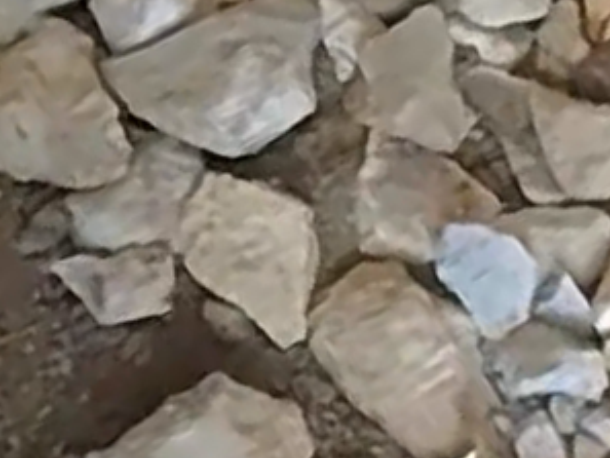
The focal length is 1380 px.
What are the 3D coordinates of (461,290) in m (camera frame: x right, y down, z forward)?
(0.077, 0.030, 0.693)

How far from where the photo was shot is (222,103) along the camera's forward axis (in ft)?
2.38

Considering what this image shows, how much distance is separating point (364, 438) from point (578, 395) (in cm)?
10.5

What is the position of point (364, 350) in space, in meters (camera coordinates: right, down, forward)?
(0.029, 0.059, 0.680)

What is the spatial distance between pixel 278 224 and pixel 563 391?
16.4 cm

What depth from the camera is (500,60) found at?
2.561 feet

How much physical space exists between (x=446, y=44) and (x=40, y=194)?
23.8 cm

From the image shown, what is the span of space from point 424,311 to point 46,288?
20.1 centimetres

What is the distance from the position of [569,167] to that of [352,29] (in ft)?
0.49

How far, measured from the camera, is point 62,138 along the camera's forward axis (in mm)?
734

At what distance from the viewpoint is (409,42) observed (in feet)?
2.46

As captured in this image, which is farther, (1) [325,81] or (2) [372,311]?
(1) [325,81]

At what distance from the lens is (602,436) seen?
66.7 centimetres

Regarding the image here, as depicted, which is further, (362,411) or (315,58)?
(315,58)

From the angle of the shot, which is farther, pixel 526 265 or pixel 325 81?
pixel 325 81

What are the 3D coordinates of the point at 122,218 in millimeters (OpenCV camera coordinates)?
(-97, -5, 725)

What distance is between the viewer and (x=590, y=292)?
0.69 metres

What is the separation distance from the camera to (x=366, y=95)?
751mm

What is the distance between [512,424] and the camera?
2.224ft

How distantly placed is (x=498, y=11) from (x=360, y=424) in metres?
0.26

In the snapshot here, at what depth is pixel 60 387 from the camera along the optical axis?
70.3 cm
